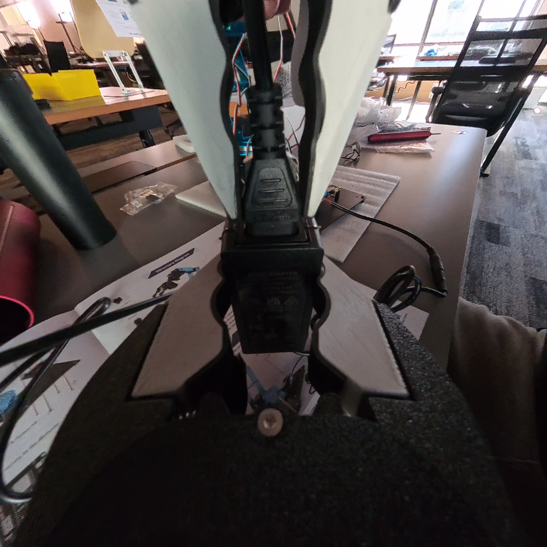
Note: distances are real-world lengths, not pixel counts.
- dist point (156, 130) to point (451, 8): 567 centimetres
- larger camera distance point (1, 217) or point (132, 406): point (1, 217)
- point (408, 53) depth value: 471 centimetres
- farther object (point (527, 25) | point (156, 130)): point (156, 130)
